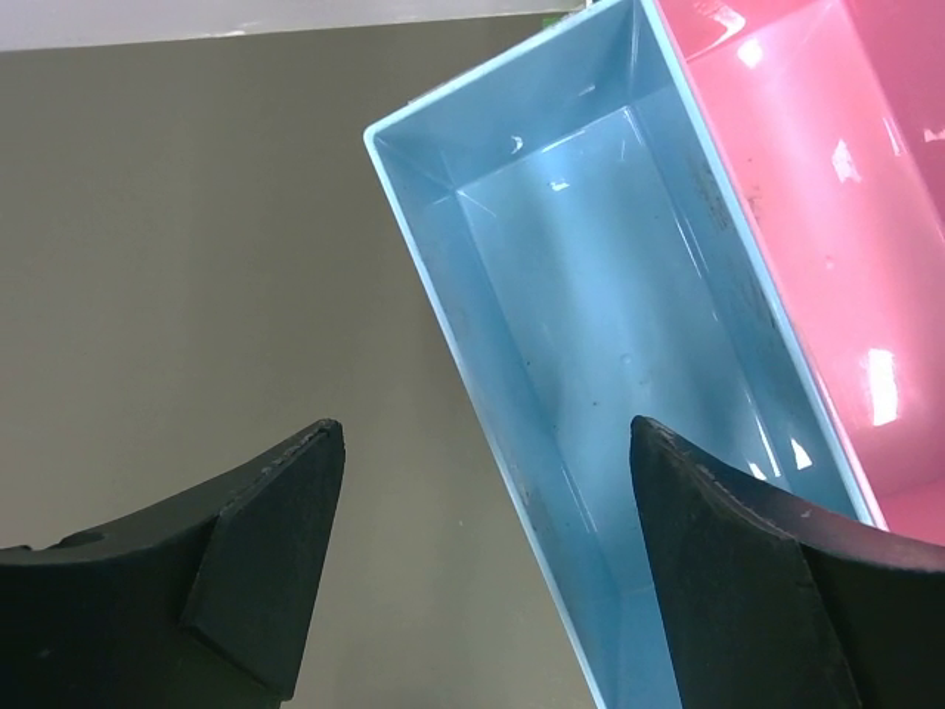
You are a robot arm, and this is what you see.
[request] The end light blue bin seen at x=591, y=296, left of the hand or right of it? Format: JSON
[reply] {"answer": "right"}
